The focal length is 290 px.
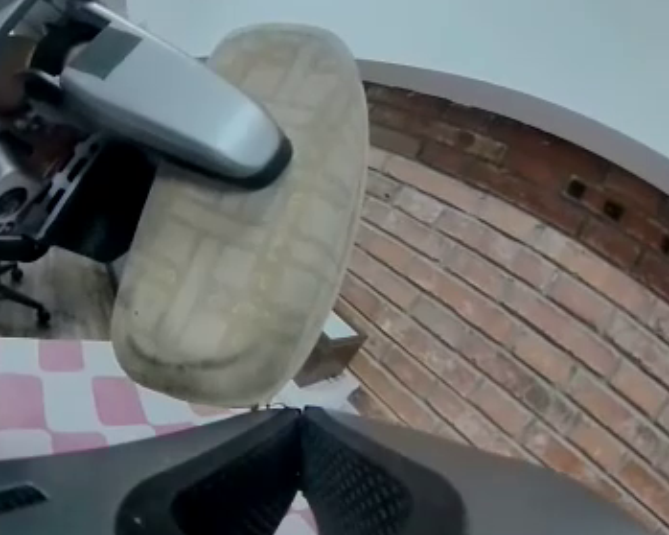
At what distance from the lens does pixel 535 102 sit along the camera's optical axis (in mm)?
392

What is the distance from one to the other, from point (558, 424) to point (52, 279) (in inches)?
89.97

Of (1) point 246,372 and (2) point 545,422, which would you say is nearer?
(1) point 246,372

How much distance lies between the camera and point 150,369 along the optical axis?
10.6cm

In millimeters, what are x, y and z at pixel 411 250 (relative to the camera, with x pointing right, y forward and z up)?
(161, 602, 36)

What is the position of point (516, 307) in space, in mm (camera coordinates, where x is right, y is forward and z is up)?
(328, 478, -71)

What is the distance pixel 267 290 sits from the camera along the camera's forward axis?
11.0cm

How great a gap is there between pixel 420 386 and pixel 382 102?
2.228 ft

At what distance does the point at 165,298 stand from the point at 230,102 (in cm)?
8.2

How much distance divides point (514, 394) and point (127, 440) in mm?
601

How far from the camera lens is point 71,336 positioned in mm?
1103

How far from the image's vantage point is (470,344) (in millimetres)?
510

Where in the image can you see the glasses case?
[240,223]

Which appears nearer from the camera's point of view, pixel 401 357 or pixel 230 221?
pixel 230 221

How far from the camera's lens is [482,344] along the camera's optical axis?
49.9 centimetres

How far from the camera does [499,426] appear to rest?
45.2 cm

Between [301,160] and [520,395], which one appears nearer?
[301,160]

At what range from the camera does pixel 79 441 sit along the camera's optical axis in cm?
23.1
